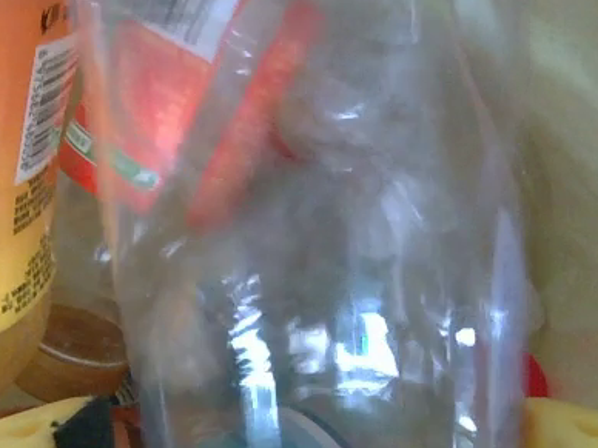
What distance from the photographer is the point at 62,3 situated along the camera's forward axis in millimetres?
110

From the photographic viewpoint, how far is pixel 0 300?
0.133 meters

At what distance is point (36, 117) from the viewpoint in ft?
0.384

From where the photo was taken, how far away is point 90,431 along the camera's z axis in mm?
90

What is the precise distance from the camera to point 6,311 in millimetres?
136

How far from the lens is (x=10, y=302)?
136 millimetres

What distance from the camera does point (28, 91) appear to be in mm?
111

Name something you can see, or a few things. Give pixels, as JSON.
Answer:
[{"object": "red-label bottle", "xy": [184, 85]}, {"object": "clear crumpled bottle", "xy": [321, 254]}]

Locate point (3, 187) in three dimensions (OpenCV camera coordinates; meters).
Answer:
(-0.058, -0.007, 0.119)

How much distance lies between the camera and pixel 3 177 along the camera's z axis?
0.118 metres
